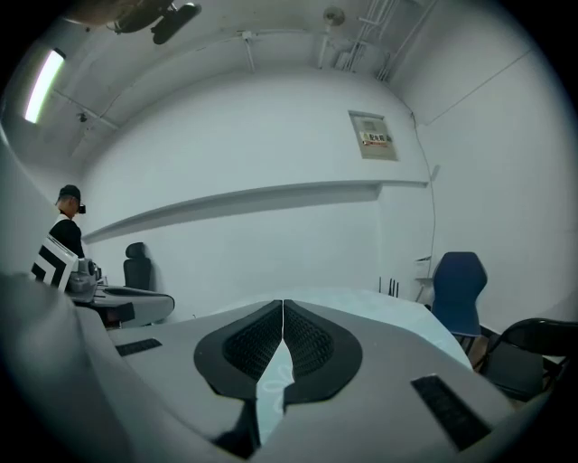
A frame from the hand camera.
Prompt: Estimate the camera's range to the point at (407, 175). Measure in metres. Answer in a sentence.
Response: Relative to the camera, the point at (407, 175) sits at a depth of 0.974 metres.

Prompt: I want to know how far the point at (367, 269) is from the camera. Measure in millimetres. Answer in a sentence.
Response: Relative to the camera, the point at (367, 269) sits at a depth of 1129 millimetres.

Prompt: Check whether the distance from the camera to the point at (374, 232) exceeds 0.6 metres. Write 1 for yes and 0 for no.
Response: 1

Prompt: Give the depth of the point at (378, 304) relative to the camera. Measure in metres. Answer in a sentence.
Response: The distance from the camera to the point at (378, 304) is 0.502 metres.

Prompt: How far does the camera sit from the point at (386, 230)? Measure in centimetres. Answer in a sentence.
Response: The point at (386, 230) lies at roughly 107.1 centimetres from the camera.

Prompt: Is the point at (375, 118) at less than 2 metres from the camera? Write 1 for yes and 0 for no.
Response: 1

